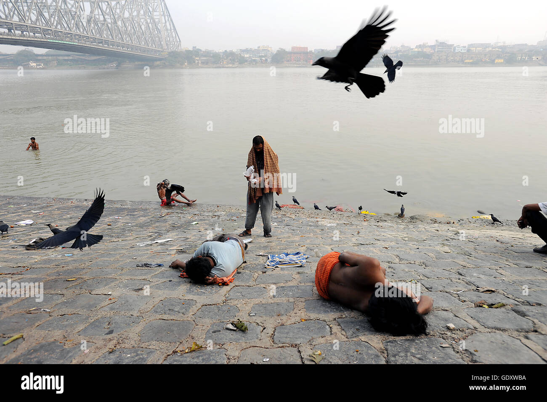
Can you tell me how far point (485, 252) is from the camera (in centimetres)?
433

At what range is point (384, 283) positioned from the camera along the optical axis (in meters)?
2.61

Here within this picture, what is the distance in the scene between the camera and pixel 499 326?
249cm

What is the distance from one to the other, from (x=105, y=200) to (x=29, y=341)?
21.0 feet

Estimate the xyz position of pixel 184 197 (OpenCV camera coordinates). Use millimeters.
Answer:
(-1984, -84, 8008)

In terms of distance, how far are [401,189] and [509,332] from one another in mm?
7715

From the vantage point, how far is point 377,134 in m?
16.5

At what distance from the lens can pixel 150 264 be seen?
12.8 feet

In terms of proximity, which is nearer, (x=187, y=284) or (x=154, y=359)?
(x=154, y=359)

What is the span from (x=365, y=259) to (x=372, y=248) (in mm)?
1970

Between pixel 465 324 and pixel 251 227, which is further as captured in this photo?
pixel 251 227

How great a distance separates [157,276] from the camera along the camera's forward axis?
3.57 m

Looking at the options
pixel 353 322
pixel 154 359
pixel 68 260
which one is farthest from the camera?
pixel 68 260

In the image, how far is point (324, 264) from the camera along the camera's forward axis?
299 centimetres

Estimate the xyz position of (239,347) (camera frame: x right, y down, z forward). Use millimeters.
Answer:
(-220, 951, 2344)

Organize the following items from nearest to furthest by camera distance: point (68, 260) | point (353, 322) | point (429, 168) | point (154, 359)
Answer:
point (154, 359) → point (353, 322) → point (68, 260) → point (429, 168)

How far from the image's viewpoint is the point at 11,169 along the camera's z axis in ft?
39.0

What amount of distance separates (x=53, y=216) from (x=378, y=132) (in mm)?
14151

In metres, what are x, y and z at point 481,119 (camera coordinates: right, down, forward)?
(11.41, -4.48, 19.83)

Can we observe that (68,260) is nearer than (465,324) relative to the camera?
No

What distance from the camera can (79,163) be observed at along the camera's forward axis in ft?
41.4

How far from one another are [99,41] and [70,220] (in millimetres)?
67608

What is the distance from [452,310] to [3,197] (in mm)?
9938
